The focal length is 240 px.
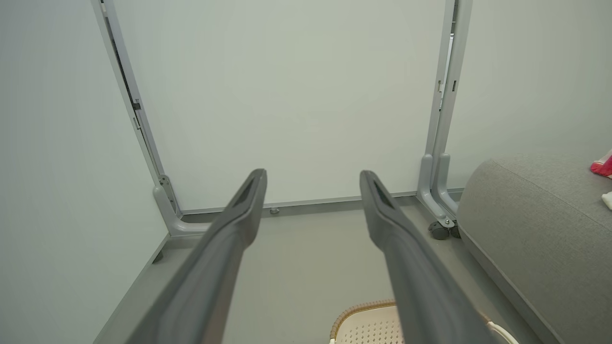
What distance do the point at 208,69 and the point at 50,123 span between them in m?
0.399

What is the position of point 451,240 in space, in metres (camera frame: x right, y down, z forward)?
(0.489, 0.257, 0.778)

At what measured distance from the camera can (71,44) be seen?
45.7cm

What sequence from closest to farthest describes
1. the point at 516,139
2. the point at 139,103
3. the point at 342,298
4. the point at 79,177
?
the point at 79,177, the point at 342,298, the point at 139,103, the point at 516,139

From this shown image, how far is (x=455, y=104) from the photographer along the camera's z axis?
2.599ft

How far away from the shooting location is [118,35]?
0.635 metres

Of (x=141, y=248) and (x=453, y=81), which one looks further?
(x=453, y=81)

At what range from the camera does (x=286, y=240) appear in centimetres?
83.5

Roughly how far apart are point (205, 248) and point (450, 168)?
1009mm

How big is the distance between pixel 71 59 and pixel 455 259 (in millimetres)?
1099

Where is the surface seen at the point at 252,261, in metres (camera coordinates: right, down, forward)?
(-0.174, 0.316, 0.756)

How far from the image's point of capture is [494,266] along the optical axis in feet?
1.811

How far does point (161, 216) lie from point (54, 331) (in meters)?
0.385

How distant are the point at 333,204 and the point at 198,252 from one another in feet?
3.158

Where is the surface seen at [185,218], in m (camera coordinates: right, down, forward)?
(-0.476, 0.216, 0.914)

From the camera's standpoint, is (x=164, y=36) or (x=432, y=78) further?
(x=432, y=78)

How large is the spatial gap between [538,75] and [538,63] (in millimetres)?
43

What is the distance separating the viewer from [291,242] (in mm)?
820

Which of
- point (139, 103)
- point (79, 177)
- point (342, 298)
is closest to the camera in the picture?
point (79, 177)

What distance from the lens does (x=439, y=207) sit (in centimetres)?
82.2

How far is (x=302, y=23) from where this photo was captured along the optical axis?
667mm

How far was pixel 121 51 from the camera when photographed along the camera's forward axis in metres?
0.651

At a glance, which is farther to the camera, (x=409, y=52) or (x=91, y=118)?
(x=409, y=52)
